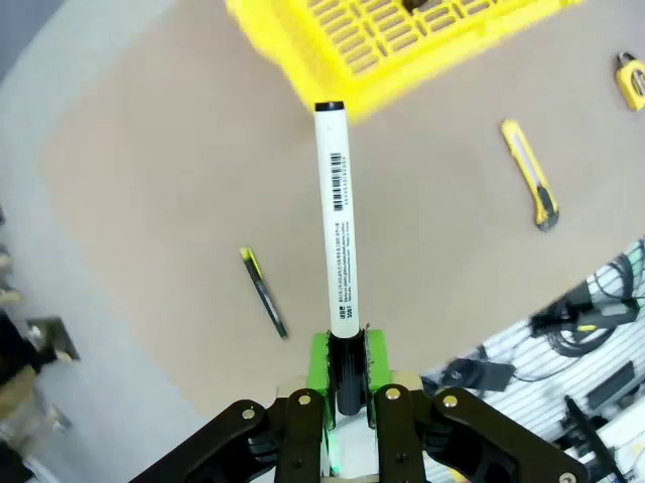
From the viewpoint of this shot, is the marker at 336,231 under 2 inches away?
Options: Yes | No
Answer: No
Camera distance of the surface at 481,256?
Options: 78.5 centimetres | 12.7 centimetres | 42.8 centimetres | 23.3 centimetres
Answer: 42.8 centimetres
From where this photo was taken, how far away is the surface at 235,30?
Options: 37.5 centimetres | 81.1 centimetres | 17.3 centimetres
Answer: 37.5 centimetres
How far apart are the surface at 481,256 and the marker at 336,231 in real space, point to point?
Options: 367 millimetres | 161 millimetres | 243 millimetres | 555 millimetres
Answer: 367 millimetres
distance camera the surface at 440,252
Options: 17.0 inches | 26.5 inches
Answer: 17.0 inches
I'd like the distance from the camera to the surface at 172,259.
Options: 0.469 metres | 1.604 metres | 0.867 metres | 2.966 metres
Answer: 0.469 metres
